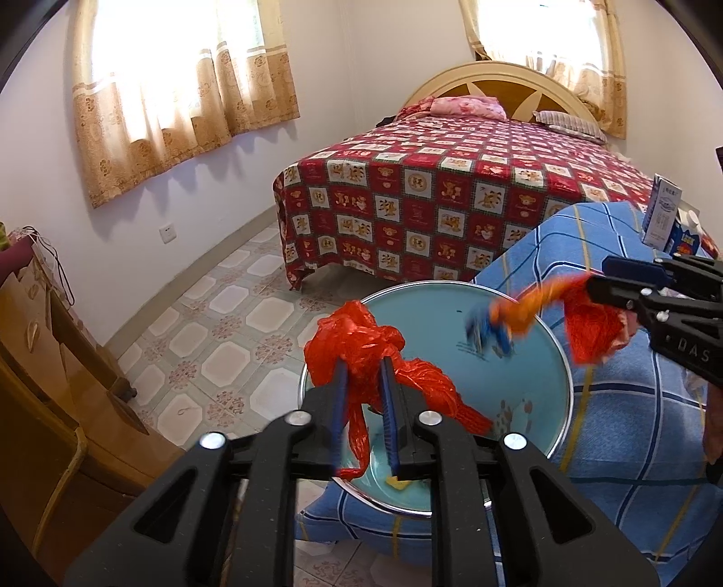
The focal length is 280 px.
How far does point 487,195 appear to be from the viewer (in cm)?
63.3

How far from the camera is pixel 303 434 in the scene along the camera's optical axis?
0.070 m

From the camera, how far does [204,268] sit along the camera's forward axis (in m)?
1.495

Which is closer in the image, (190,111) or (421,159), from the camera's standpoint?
(421,159)

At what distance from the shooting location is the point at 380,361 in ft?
0.376

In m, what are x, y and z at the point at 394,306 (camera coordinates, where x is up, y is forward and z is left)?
(-0.010, 0.286, -0.033)

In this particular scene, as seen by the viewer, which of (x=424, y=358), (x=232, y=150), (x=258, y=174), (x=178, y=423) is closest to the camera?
(x=424, y=358)

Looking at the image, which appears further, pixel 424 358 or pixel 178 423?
pixel 178 423

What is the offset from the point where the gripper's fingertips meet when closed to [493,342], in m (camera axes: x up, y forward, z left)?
(-0.015, 0.148, -0.144)

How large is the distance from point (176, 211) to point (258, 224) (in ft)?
2.137

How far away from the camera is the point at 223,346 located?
105.9cm

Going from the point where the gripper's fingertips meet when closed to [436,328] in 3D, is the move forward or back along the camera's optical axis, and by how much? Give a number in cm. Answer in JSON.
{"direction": "forward", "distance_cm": 18.0}

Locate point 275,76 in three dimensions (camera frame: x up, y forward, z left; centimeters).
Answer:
(154.3, 142.1, 60.3)

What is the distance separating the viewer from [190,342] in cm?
108.9

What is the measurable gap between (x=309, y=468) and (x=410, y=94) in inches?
113.04

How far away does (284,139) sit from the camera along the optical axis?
1.787 meters

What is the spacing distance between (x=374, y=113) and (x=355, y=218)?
218.4cm

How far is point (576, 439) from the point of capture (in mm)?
144

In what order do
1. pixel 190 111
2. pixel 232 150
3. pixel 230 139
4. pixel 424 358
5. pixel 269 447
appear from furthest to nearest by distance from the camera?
1. pixel 232 150
2. pixel 230 139
3. pixel 190 111
4. pixel 424 358
5. pixel 269 447

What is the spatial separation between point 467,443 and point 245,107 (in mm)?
1807

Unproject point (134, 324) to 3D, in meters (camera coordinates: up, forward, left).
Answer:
(-0.146, 1.121, 1.214)

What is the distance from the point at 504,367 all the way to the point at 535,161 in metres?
0.692

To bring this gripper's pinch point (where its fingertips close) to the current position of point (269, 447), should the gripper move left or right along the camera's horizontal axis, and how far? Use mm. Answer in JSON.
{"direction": "left", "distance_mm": 23}

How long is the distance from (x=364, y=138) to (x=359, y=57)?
1963mm

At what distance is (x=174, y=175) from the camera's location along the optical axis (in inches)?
45.09

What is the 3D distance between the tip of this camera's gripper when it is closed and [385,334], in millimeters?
20

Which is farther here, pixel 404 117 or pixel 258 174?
pixel 404 117
